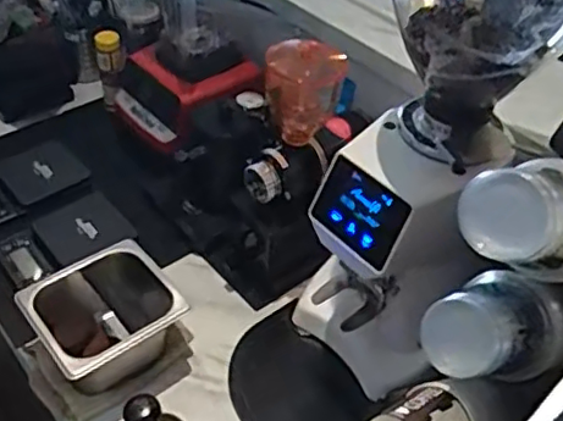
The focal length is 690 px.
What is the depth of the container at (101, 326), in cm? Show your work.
Edge pixels: (46, 351), (165, 276)
Physical span ≈ 18.7 cm
Span in the image = √((165 − 46)² + (351 − 276)²) = 141 px
Distance from the camera = focal length × physical span / span in the image = 690 × 18.7 / 141 = 91.5 cm
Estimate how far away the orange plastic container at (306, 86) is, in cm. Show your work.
Edge pixels: (303, 39), (303, 146)
Physical span ≈ 14.6 cm
Span in the image = 146 − 39 = 107 px
Distance from the camera = focal length × physical span / span in the image = 690 × 14.6 / 107 = 94.1 cm
